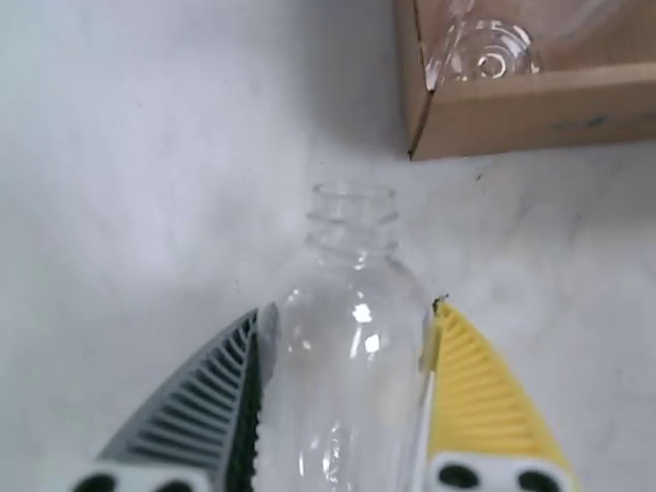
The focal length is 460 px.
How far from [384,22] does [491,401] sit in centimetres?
13.8

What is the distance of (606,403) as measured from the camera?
150 mm

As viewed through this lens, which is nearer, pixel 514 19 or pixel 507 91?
pixel 507 91

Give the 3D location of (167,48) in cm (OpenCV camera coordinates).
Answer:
(-6.3, -7.6, 17.9)

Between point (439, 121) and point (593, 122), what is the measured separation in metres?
0.05

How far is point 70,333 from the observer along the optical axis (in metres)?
0.17

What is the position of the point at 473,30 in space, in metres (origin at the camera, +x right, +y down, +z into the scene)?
(0.051, -0.077, 0.166)

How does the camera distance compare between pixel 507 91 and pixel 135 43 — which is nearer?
pixel 507 91

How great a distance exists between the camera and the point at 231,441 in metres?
0.09

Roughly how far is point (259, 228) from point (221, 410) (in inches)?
3.29

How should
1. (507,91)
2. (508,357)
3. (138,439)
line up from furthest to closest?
1. (508,357)
2. (507,91)
3. (138,439)

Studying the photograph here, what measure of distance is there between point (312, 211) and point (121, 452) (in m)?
0.10

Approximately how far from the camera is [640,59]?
0.517 ft

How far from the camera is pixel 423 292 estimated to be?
15.5 centimetres

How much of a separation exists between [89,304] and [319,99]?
0.11 meters

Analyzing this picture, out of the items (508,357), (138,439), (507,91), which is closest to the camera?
(138,439)

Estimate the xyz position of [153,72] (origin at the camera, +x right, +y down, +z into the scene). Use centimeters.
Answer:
(-6.8, -6.7, 17.8)

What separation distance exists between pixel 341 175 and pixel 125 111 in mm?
87

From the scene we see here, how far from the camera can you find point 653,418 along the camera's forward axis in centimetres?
14.8

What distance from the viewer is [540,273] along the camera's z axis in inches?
6.13

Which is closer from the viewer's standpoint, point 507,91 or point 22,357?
point 507,91

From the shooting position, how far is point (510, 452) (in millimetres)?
81

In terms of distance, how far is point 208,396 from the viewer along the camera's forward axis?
0.09 meters
